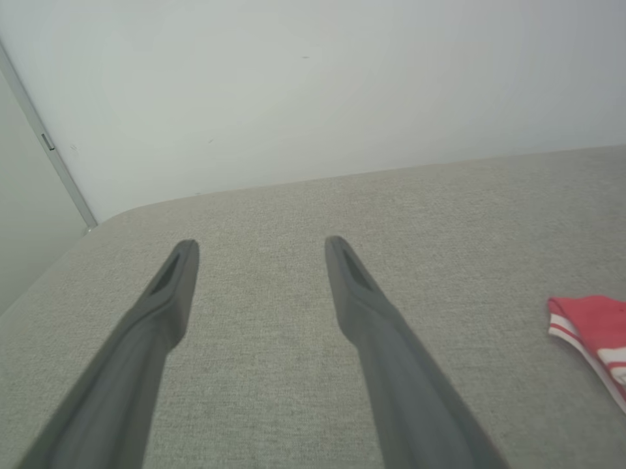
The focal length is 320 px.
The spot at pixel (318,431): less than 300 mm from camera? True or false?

true

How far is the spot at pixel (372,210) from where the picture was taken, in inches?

about 14.7 in

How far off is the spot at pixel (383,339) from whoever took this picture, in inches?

about 2.8 in

